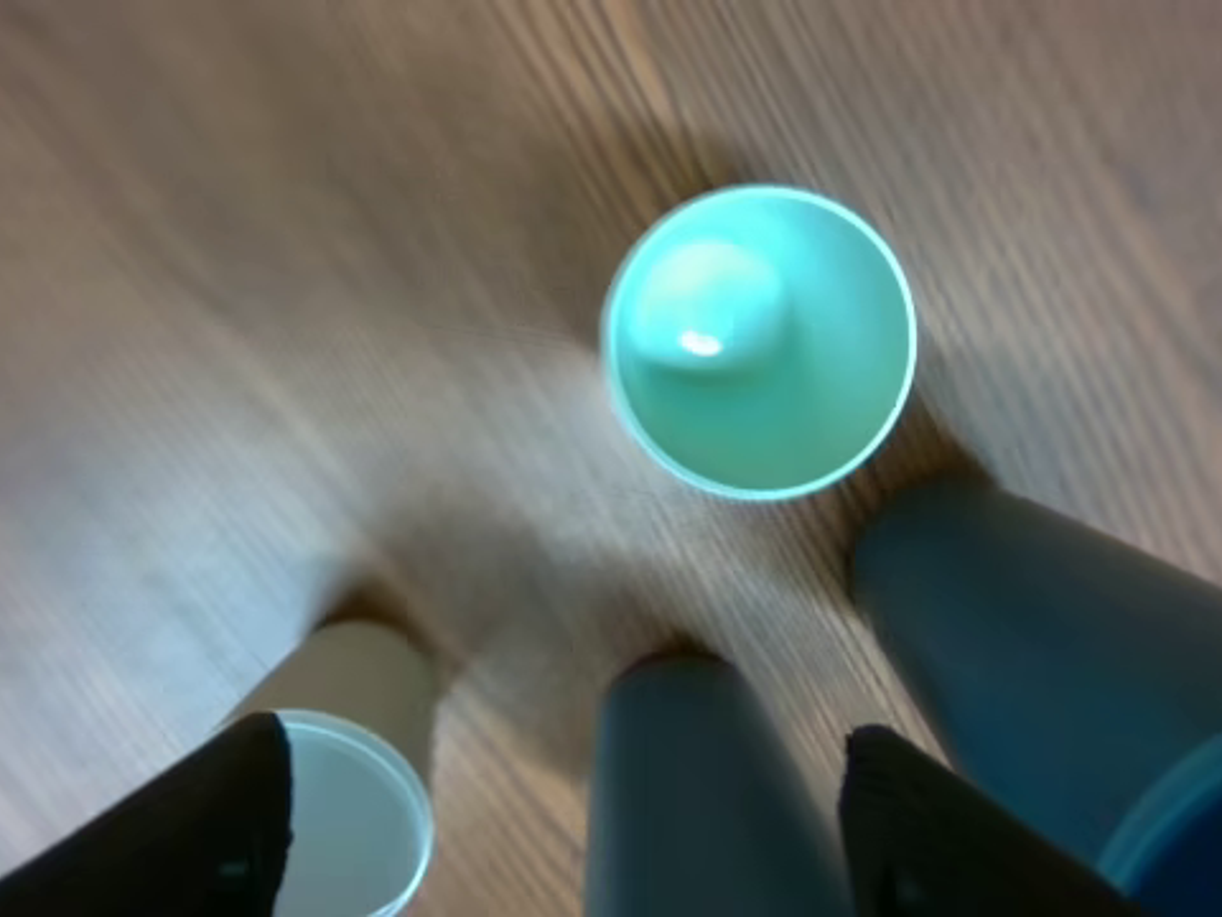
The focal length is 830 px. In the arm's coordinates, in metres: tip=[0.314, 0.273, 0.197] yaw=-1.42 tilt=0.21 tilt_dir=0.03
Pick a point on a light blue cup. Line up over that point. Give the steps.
Light blue cup: at (759, 314)
Where the gripper would land: (557, 415)
Gap right in the image ≈ 0.069 m
Gap up in the image ≈ 0.036 m
Image right, in the arm's axes = (cos(yaw), sin(yaw)) = (cos(-1.42), sin(-1.42)) = (0.150, -0.989)
Image up, in the arm's axes = (-sin(yaw), cos(yaw)) = (0.989, 0.150)
Move = gap right × image right + gap up × image up = 0.069 × (0.150, -0.989) + 0.036 × (0.989, 0.150) = (0.046, -0.063) m
New position = tip + move = (0.314, 0.273) + (0.046, -0.063) = (0.360, 0.210) m
Distance to move = √(0.046² + (-0.063)²) = 0.078 m
Lined up already (within 0.02 m)? 0.078 ≥ 0.02, so no
